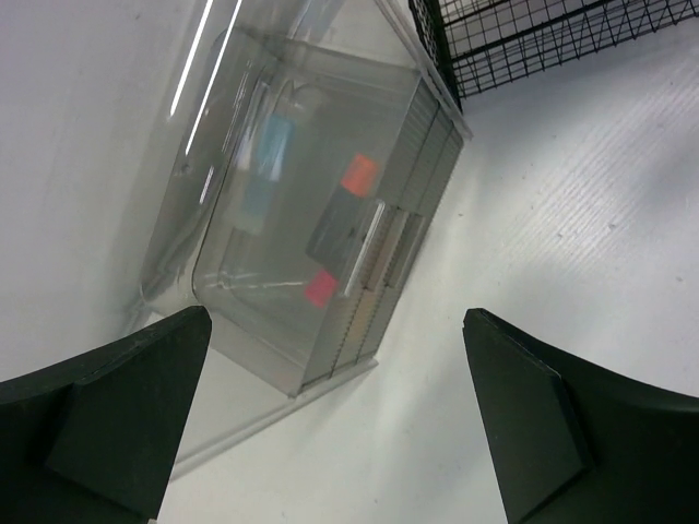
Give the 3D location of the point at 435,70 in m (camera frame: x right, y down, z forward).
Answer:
(0.054, -0.129, 0.277)

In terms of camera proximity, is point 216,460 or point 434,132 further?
point 216,460

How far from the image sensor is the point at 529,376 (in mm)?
96

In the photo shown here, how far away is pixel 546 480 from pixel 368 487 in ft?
1.354

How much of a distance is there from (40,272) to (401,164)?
1.484 ft

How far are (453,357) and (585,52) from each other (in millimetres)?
298

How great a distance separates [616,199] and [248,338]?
1.105 feet

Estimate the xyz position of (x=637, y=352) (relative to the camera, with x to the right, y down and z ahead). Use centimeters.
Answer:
(23.7, 7.0, 35.1)

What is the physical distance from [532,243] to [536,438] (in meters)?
0.325

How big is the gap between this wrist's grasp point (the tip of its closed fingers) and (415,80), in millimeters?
189

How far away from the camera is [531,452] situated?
95mm

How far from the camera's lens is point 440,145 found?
1.168ft

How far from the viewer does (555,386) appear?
0.083 m

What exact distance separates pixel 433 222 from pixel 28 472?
1.275 feet

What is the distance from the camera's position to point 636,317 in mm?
352

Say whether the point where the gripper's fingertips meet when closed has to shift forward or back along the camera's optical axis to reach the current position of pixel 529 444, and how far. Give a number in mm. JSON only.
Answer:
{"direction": "back", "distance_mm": 53}

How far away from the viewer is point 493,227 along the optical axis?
1.317 feet

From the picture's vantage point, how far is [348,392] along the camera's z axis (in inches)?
18.22

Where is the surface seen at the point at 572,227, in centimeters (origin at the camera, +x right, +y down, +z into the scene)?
(19.4, -3.5, 37.3)

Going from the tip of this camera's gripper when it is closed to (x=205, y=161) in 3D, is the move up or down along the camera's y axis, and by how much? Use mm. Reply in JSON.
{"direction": "up", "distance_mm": 112}

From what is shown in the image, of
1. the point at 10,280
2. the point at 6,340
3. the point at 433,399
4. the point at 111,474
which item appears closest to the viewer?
the point at 111,474

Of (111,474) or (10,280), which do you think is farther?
(10,280)

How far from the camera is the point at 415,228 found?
1.265ft

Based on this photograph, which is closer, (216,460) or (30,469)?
(30,469)

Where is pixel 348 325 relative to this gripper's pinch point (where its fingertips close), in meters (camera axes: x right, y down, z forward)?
(0.003, 0.030, 0.193)

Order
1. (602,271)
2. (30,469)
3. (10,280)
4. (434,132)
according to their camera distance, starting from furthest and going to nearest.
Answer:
(10,280) > (602,271) > (434,132) > (30,469)

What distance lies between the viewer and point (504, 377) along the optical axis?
11.2 cm
